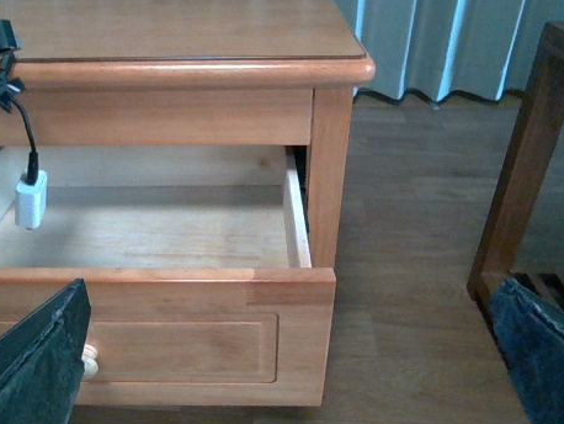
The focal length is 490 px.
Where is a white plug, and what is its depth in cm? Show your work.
Position in the image: (32, 196)
Edges: (16, 198), (46, 200)
Apparent span = √((46 − 16)² + (200 − 198)²) = 30 px
Actual span ≈ 2.6 cm
Distance = focal length × actual span ÷ apparent span = 490 × 2.6 ÷ 30 = 42.5 cm
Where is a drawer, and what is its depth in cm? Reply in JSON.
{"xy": [185, 239], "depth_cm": 53.2}
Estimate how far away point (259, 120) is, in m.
0.47
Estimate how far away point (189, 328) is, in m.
0.35
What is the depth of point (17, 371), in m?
0.07
